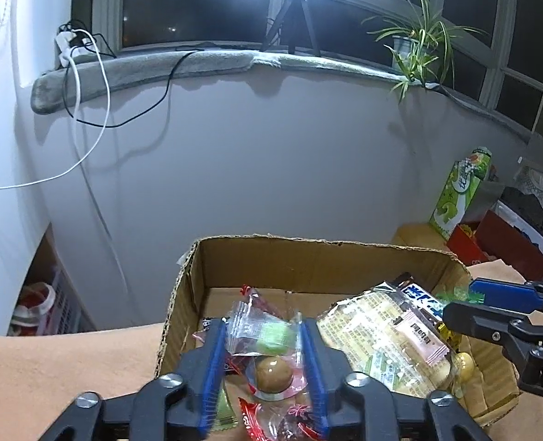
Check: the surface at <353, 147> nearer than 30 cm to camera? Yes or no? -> No
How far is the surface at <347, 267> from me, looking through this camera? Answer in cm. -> 25.2 cm
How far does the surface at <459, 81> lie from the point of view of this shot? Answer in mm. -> 1418 mm
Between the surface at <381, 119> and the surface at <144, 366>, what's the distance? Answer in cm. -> 65.6 cm
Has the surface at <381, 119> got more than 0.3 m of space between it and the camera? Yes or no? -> Yes
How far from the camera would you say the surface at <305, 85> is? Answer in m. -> 0.523 m
